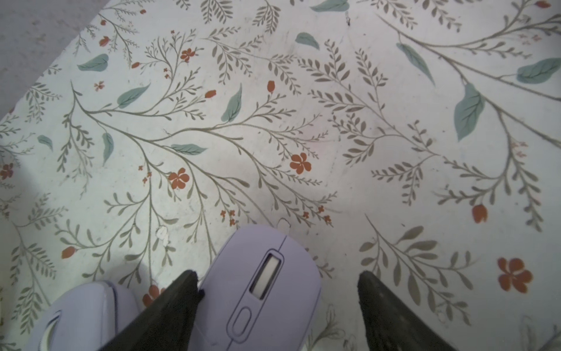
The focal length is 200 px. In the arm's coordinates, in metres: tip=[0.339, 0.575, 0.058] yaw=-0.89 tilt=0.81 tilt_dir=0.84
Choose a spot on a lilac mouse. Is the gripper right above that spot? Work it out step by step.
Lilac mouse: at (261, 289)
Where the gripper would land: (279, 284)
Offset right in the image ≈ -0.008 m
Offset up in the image ≈ -0.002 m
Image right, in the arm's axes = (cos(yaw), sin(yaw)) = (cos(-0.89), sin(-0.89)) = (0.629, -0.777)
Image up, in the arm's axes = (-sin(yaw), cos(yaw)) = (0.777, 0.629)
Move = offset right × image right + offset up × image up = -0.008 × (0.629, -0.777) + (-0.002) × (0.777, 0.629) = (-0.007, 0.005) m
Target = tip + move = (0.339, 0.575) + (-0.007, 0.005) = (0.332, 0.580) m
Distance to move = √((-0.007)² + 0.005²) = 0.009 m
Lined up (within 0.02 m)? 0.009 < 0.02, so yes
